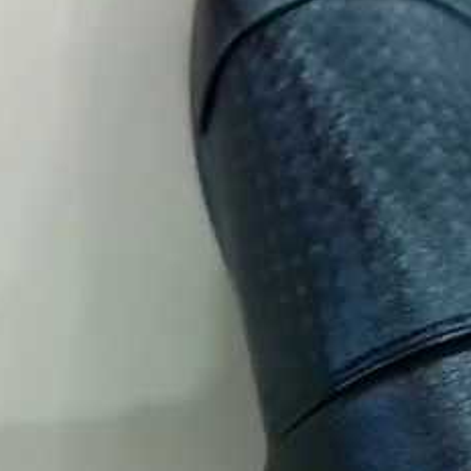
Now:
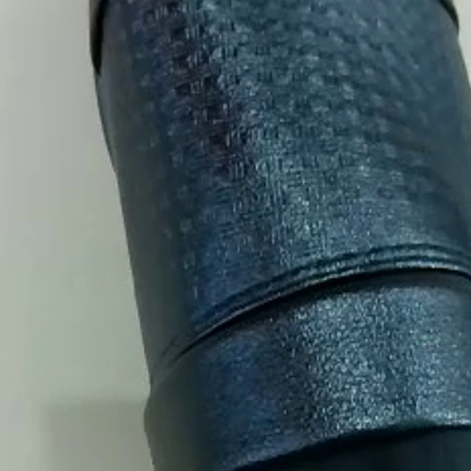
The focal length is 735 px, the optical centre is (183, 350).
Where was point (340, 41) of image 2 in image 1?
[450, 112]
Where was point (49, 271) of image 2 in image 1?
[146, 322]
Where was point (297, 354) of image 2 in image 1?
[437, 403]
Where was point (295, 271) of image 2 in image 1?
[432, 326]
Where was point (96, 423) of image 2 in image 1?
[187, 470]
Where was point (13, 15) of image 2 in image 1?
[112, 71]
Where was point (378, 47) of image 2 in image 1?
out of view
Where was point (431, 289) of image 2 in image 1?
out of view
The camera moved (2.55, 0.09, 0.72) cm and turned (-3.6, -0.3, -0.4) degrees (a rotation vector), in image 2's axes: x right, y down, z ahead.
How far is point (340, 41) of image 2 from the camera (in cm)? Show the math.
Same point in image 1: (450, 112)
Lens distortion: too large to triangulate
Depth ≈ 12.3 cm
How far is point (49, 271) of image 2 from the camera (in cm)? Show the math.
Same point in image 1: (146, 322)
Lens distortion: small
With the camera's turn undone = (146, 322) rotated by (3.6, 0.3, 0.4) degrees = (150, 275)
Shift in x = 150 - 49 = 101 px
Pixels from centre = 150 - 183 = -33 px
Depth = (focal length · move right - pixels from centre · move ahead) / shift = (735 · 2.55 - (-33) · 0.72) / 101 = (1874.25 - (-23.76)) / 101 = 1898.01 / 101 = 18.8 cm
